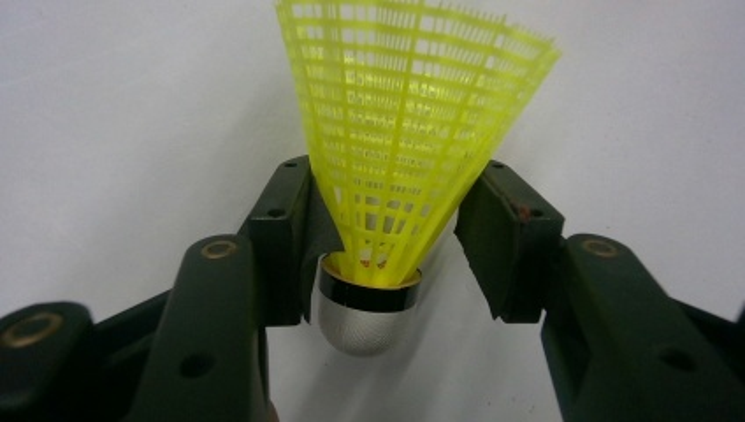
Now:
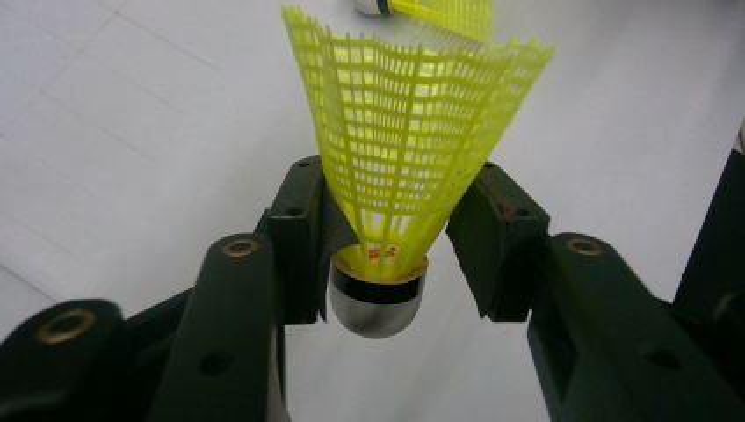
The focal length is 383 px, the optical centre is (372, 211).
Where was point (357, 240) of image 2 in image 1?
moved
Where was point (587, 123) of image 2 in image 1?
[663, 50]
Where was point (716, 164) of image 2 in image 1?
out of view
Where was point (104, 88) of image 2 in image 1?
out of view
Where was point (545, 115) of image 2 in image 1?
[593, 39]
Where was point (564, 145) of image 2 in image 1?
[626, 87]
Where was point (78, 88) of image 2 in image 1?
out of view
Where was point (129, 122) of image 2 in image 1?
out of view
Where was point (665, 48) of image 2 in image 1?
out of view
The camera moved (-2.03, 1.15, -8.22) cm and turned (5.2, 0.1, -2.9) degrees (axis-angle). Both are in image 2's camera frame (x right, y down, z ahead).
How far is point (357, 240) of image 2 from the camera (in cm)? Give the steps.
Match in image 1: it moved, so can't triangulate
Depth by eye: about 8.7 cm
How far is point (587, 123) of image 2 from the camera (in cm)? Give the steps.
Match in image 1: (663, 50)
Lens distortion: small
Without the rotation = (663, 50) rotated by (-5.2, -0.1, 2.9) degrees = (660, 104)
Parallax in x = 660 - 587 = 73 px
Pixels from centre = 660 - 372 = 288 px
Depth = (focal length * move right - pixels from centre * move ahead) / parallax = (383 * (-2.03) - 288 * (-8.22)) / 73 = (-777.49 - (-2367.36)) / 73 = 1589.87 / 73 = 21.8 cm
